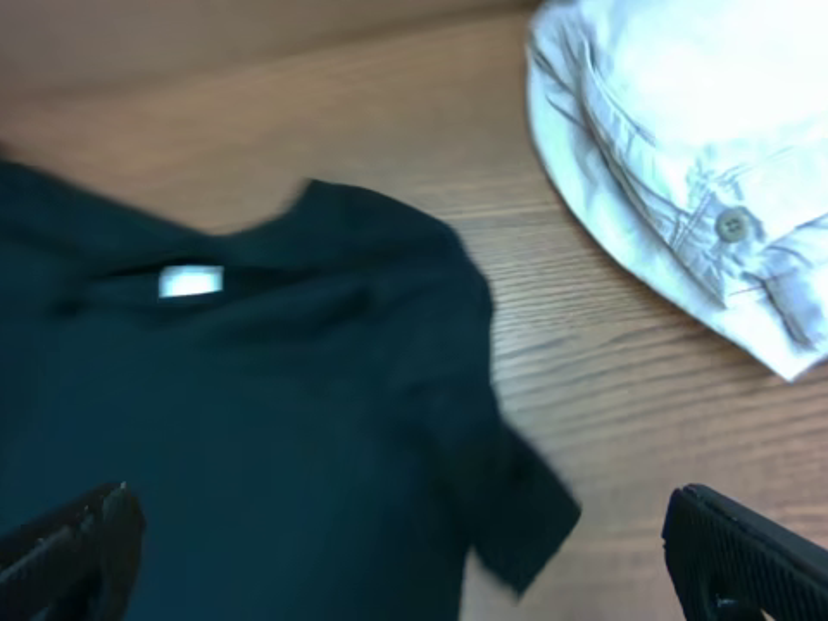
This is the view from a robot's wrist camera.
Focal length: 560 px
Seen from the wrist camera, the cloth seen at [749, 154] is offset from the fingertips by 17.2 cm right.
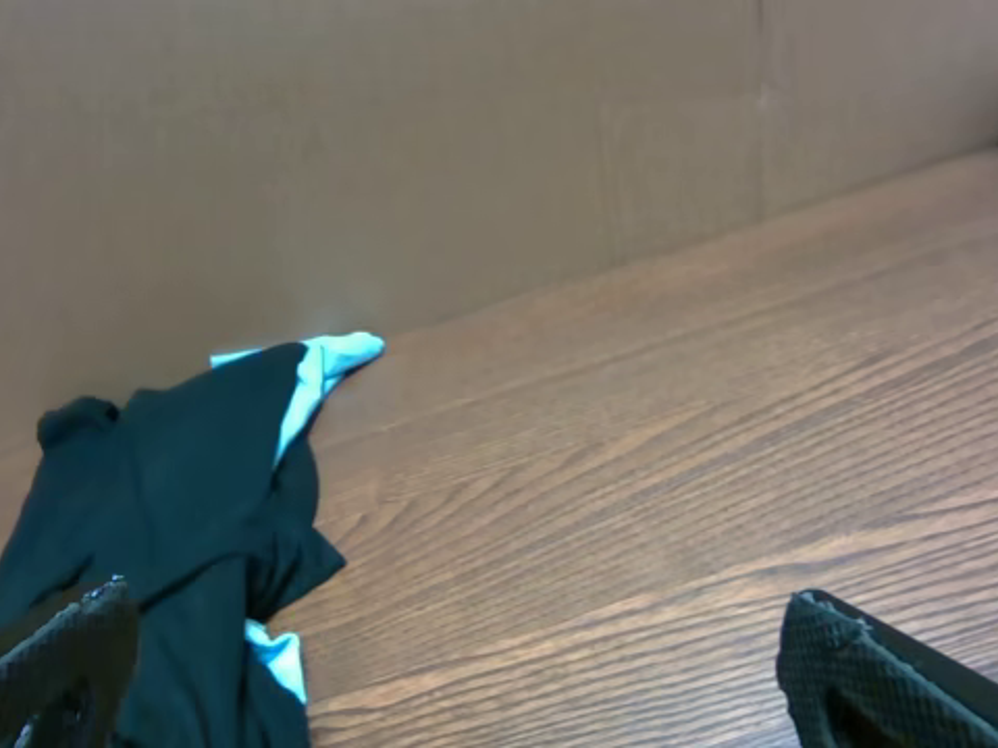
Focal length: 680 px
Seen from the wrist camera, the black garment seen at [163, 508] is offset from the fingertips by 18.6 cm left.
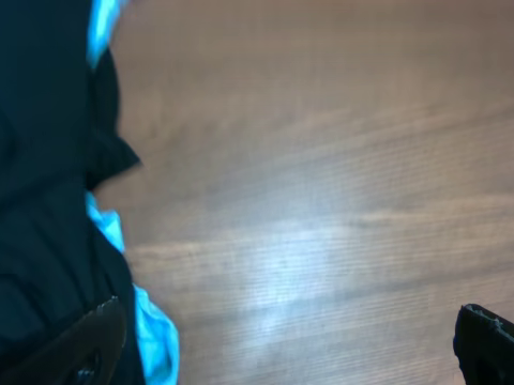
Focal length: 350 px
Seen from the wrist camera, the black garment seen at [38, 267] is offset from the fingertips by 18.8 cm left.
